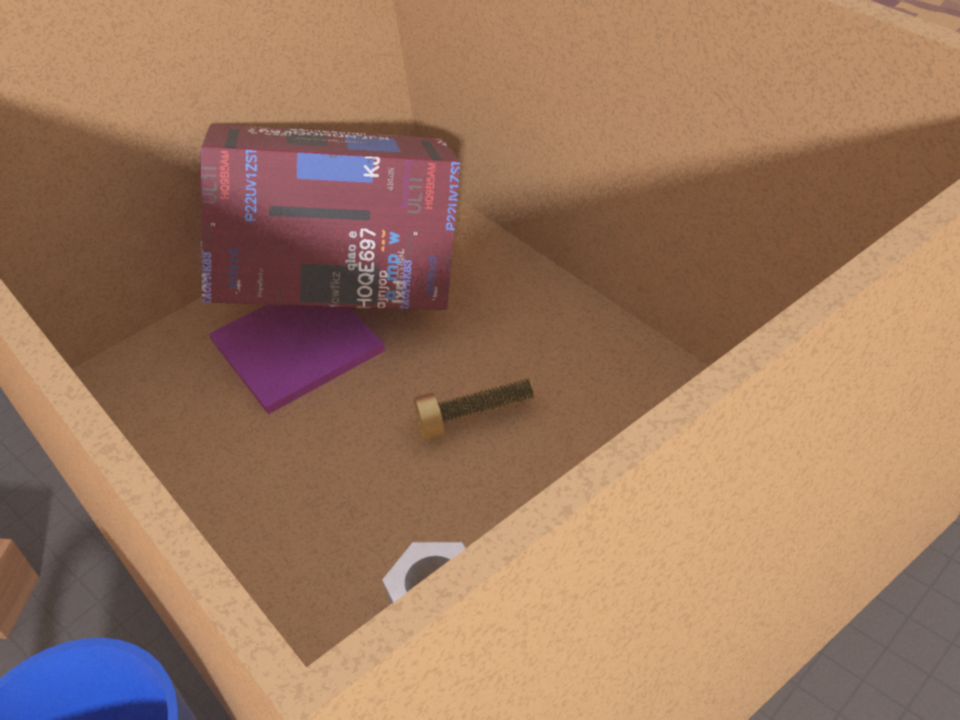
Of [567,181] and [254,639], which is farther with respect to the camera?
[567,181]

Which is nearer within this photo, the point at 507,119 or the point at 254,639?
the point at 254,639

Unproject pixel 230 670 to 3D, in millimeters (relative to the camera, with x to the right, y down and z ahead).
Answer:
(-62, 77, 257)

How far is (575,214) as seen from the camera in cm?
57.3

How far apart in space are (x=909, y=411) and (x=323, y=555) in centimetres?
27.0

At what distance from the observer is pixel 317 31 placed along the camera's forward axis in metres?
0.585

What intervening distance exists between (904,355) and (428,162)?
0.939 feet

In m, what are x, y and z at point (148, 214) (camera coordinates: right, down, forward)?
(-0.183, -0.080, 0.576)

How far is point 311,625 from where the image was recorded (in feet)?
1.518

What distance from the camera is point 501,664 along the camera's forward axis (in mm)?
243

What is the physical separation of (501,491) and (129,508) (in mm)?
281

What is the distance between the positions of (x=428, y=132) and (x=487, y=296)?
0.125 metres

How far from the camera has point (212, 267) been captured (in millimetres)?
534

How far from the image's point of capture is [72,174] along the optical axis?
535mm

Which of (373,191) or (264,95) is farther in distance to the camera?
(264,95)

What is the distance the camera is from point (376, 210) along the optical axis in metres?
0.538

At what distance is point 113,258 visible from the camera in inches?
22.68
